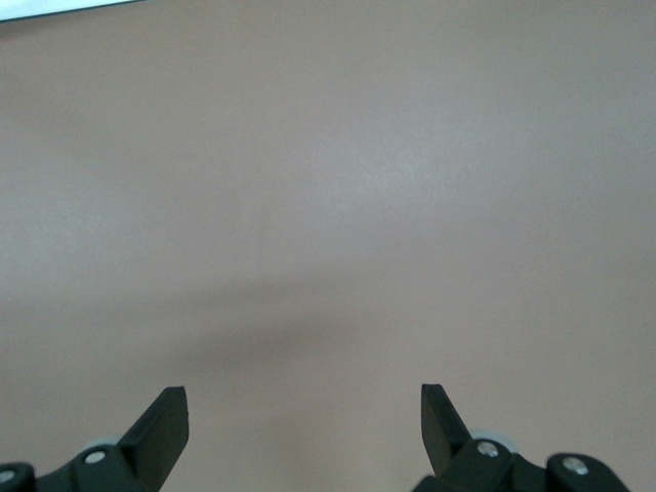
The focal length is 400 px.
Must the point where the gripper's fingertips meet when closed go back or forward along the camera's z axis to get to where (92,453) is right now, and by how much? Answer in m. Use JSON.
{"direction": "back", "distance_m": 0.057}

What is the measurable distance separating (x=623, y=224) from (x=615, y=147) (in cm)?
12.1

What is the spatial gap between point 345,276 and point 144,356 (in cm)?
36.2

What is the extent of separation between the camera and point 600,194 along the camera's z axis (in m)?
0.609

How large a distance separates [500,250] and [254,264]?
1.283 feet

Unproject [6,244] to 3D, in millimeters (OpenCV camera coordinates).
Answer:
(-535, -5, 648)

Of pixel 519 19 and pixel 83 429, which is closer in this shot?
pixel 519 19

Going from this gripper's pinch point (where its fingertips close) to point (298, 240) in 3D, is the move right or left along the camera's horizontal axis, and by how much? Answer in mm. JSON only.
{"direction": "left", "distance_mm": 40}

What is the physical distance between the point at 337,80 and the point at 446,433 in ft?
1.920

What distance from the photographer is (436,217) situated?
62.3 cm

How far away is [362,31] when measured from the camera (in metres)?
0.603

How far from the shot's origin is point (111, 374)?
662 millimetres

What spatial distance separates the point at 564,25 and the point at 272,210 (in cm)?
52.4

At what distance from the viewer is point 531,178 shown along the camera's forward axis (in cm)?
61.1

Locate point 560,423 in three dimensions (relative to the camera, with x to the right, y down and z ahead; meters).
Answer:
(0.374, 0.287, 0.639)

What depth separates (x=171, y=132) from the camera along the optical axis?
2.059ft

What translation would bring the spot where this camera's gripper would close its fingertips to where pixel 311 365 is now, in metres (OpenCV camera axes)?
(-0.021, 0.133, 0.486)

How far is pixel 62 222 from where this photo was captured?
0.644 meters

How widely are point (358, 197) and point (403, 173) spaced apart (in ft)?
0.259

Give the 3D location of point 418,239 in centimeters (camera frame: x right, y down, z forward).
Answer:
(13.9, -1.3, 62.7)

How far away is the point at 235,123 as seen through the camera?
0.623 metres

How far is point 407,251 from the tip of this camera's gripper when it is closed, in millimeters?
487

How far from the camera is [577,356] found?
631 mm

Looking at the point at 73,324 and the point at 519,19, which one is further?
the point at 73,324
